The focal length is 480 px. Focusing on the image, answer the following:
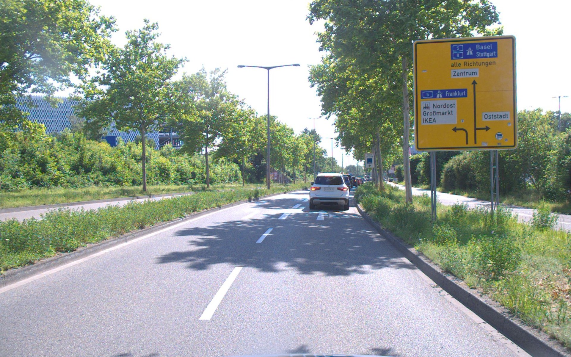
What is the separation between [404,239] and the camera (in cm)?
1063

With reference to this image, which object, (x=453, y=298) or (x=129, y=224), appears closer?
(x=453, y=298)

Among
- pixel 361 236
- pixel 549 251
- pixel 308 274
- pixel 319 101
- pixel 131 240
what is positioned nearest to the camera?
pixel 308 274

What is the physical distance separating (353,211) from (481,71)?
8.94 m

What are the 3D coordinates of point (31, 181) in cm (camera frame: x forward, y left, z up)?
(4123, 2219, -52)

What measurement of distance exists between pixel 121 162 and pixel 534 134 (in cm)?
4644

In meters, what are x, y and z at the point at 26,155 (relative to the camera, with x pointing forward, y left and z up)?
(45.76, 25.18, 1.85)

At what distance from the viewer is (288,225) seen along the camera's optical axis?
1514 centimetres

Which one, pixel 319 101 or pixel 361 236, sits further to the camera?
pixel 319 101

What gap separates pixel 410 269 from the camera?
8.15m

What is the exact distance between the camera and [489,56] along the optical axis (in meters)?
13.8

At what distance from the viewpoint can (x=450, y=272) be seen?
23.4ft

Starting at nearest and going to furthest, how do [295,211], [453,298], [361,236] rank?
[453,298], [361,236], [295,211]

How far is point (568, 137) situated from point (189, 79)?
88.3 feet

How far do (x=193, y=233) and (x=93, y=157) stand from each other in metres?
42.8

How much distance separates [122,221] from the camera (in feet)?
36.7

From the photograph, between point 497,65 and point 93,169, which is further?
point 93,169

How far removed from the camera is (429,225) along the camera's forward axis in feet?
41.0

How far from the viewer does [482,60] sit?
45.5 feet

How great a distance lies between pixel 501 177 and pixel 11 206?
1104 inches

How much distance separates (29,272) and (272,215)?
12.3m

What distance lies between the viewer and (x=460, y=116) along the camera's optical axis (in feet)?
45.8

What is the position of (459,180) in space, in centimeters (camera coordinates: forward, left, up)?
(4081, -1438, -36)
